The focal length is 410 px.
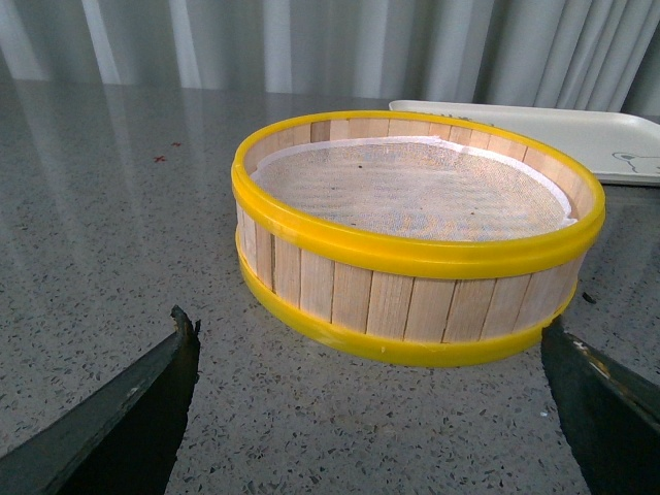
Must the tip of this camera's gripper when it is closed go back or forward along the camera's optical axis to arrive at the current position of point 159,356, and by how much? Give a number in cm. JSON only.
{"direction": "back", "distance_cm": 1.8}

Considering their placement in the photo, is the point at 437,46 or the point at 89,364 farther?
the point at 437,46

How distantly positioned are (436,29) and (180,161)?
499mm

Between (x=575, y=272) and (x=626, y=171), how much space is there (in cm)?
33.0

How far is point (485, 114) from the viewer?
2.161 feet

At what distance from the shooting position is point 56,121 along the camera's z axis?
526mm

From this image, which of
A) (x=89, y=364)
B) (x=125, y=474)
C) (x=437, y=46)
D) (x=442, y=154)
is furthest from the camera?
(x=437, y=46)

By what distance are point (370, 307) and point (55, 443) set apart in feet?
0.456

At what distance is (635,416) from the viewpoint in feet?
0.237

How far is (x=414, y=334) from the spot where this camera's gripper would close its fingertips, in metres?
0.095

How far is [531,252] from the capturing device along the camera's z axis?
17.4 centimetres

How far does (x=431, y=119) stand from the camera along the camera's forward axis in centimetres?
34.8

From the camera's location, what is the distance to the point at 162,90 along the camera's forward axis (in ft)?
2.362

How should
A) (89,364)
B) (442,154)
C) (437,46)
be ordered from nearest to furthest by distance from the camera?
(89,364), (442,154), (437,46)

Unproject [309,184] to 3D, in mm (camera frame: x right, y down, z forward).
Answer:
(-15, -52, 310)

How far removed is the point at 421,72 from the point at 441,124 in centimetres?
43.3

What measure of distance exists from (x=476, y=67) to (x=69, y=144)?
621 mm

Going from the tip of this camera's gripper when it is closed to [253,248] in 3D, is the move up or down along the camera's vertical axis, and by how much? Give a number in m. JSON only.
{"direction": "up", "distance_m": 0.024}

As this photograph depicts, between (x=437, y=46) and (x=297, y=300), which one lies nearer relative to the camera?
(x=297, y=300)

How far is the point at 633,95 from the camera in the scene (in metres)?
0.707

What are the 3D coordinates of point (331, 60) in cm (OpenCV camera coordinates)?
(0.3, -33.6, 71.3)

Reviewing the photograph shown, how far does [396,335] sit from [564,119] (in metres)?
0.620

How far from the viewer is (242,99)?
2.243 feet

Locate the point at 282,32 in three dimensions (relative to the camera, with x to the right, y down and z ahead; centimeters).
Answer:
(-7.7, -35.9, 66.5)

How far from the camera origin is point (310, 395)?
18.2cm

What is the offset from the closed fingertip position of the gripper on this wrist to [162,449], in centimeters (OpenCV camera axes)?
(-4.2, 1.8, -2.0)

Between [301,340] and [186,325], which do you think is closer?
[186,325]
